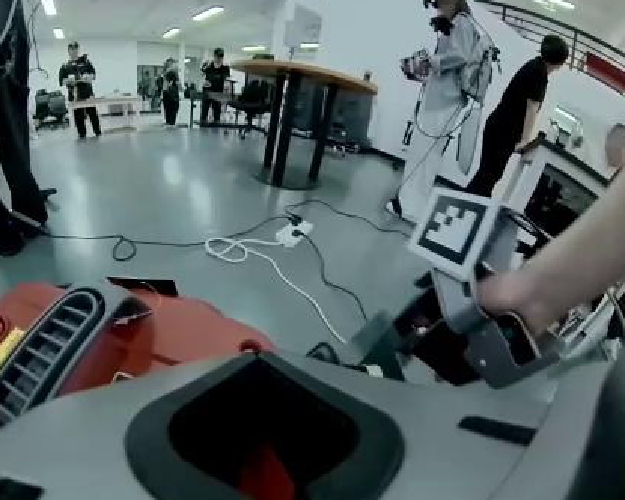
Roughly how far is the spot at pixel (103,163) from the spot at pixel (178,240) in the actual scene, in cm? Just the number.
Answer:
128.8
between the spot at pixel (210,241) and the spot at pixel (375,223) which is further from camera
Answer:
spot at pixel (375,223)
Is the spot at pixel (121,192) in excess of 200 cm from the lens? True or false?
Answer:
false
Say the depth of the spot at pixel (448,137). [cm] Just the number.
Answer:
144.0
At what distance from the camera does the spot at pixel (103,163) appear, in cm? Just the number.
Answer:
120.8
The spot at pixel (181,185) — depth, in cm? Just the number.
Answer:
117.4
